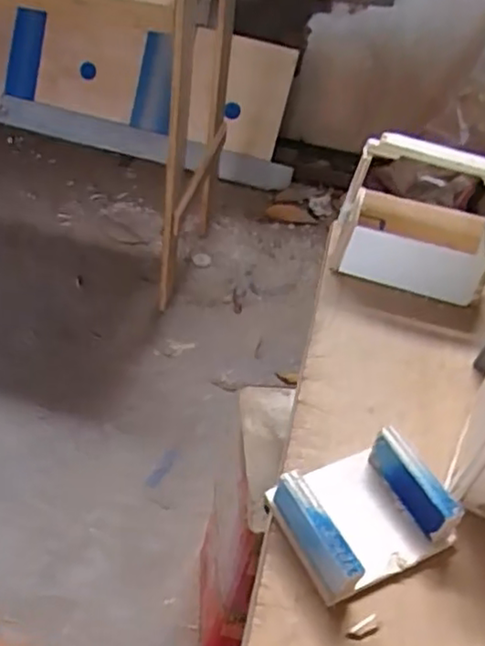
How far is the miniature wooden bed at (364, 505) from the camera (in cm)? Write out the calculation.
Endpoints: (296, 554), (436, 478)
Real size ≈ 12.4 cm
Apparent size = √((436 − 296)² + (554 − 478)²) = 159 px
Focal length ≈ 650 px
Depth = focal length × real size / apparent size = 650 × 12.4 / 159 = 50.7 cm
